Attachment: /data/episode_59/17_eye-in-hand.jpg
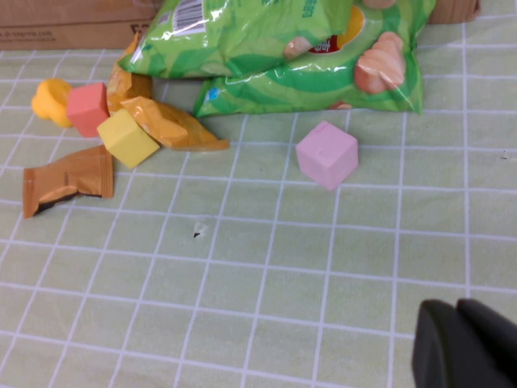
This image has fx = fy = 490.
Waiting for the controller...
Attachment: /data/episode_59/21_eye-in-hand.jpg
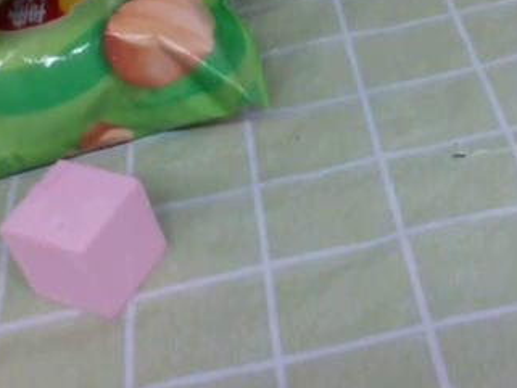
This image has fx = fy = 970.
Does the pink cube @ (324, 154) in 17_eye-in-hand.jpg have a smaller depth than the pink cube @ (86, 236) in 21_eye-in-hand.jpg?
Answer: No
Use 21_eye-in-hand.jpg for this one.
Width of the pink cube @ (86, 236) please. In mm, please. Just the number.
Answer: 49
